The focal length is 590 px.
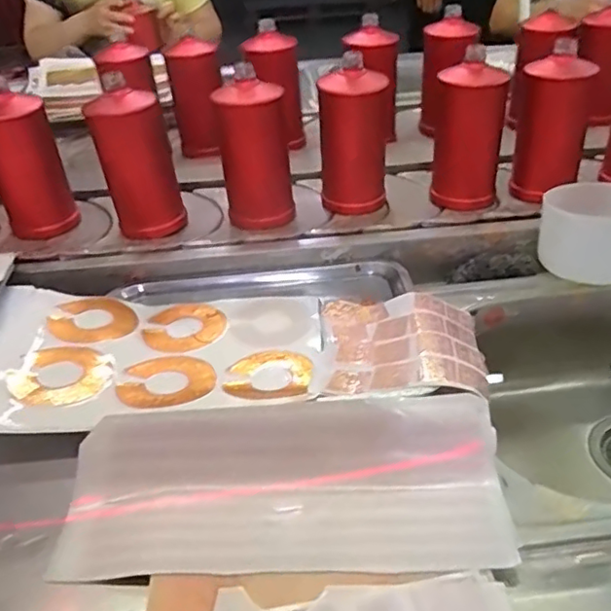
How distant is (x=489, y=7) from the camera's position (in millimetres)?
1650

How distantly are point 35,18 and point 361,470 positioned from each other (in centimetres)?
145.7

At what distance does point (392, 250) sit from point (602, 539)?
0.415 meters

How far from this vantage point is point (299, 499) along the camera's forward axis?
1.405ft

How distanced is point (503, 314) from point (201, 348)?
33.9 cm

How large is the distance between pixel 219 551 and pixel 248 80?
52.6cm

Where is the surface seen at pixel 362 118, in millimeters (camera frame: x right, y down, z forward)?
(72, -234, 746)

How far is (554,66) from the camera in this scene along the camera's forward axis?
0.731 metres

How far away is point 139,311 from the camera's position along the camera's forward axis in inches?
26.32

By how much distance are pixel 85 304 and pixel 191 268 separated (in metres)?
0.127

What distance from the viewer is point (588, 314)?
2.242 ft

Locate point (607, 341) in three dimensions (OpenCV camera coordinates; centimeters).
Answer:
(37.7, 4.5, 71.6)

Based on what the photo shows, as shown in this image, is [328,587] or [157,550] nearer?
[328,587]

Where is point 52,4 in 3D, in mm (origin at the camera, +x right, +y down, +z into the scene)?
(-599, -711, 1451)

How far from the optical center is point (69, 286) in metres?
0.693

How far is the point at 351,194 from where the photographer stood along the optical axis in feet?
2.639

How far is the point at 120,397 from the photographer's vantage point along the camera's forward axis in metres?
0.527

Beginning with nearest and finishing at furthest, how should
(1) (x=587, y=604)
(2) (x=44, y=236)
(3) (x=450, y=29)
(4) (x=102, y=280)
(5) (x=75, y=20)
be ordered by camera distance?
1. (1) (x=587, y=604)
2. (4) (x=102, y=280)
3. (2) (x=44, y=236)
4. (3) (x=450, y=29)
5. (5) (x=75, y=20)

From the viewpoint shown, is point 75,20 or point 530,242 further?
point 75,20

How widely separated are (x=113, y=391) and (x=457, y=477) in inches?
12.20

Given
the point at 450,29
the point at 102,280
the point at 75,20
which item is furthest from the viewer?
the point at 75,20

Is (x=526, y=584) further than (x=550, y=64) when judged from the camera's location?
No

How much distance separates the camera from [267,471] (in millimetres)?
451
